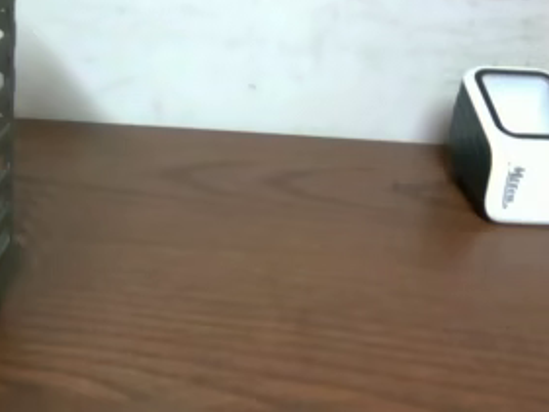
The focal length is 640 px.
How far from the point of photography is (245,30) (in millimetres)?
578

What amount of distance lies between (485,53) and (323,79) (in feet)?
0.48

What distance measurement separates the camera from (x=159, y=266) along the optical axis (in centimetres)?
41.5

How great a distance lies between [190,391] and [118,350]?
5.0 centimetres

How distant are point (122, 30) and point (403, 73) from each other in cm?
26.0

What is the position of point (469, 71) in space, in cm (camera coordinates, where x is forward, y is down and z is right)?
(55.5, -11.1, 16.0)

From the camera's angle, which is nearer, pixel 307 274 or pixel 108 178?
pixel 307 274

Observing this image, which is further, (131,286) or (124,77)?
(124,77)

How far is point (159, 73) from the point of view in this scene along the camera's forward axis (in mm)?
592

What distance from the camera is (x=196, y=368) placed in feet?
1.11

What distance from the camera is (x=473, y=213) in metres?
0.52

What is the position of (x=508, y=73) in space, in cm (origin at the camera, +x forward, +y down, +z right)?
(55.7, -10.9, 19.1)

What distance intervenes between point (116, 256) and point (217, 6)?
0.26m

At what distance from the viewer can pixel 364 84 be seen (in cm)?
61.2

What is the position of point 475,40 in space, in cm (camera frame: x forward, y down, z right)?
(59.8, -14.7, 17.7)

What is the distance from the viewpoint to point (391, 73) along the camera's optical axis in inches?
23.92

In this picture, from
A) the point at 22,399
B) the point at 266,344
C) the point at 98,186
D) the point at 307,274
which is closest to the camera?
the point at 22,399

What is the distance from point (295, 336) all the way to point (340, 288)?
0.06 metres

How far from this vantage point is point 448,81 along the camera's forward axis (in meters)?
0.62

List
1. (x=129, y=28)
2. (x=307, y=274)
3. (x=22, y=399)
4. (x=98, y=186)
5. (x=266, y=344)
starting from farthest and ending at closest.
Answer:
(x=129, y=28), (x=98, y=186), (x=307, y=274), (x=266, y=344), (x=22, y=399)

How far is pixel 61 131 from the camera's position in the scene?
1.917 feet

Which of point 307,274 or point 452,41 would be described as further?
point 452,41

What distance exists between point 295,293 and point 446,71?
0.31m
